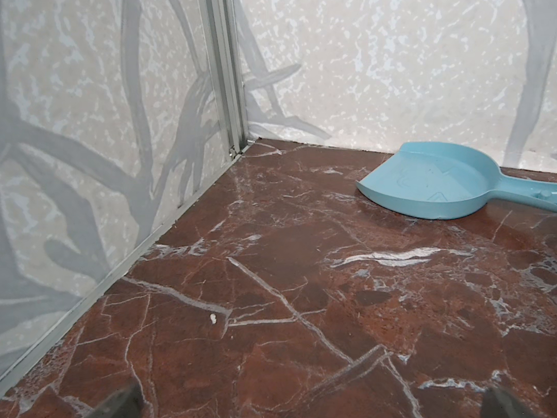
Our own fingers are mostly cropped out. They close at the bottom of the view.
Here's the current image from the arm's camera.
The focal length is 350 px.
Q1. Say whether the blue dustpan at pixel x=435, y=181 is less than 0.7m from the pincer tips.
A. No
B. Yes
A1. B. Yes

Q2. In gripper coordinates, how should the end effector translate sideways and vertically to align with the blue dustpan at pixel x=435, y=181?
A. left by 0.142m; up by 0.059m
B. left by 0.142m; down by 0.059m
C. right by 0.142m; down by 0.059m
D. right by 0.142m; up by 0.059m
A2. C. right by 0.142m; down by 0.059m

